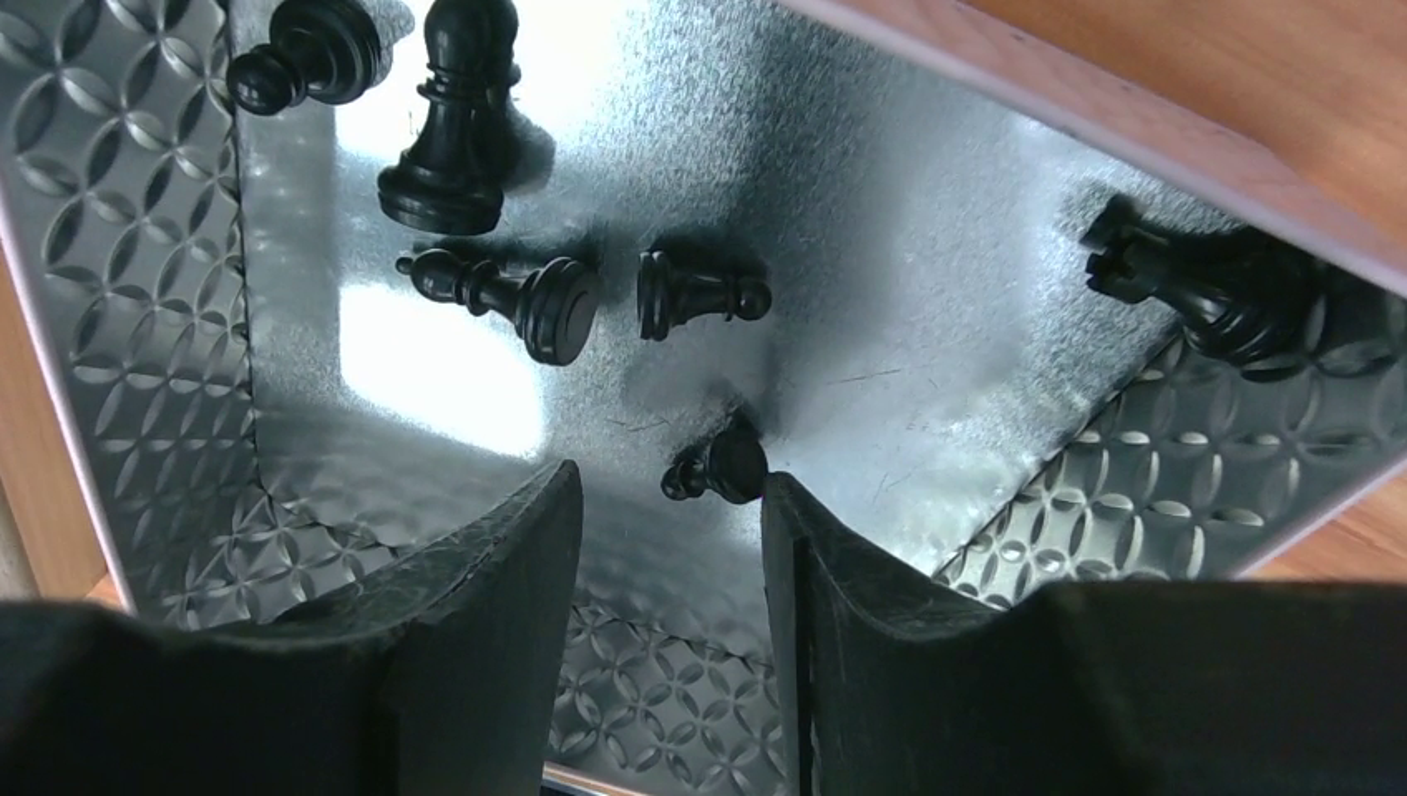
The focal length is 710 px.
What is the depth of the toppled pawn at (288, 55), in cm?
10.7
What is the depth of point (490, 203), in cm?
11.6
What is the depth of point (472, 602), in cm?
8.0
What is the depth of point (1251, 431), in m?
0.107
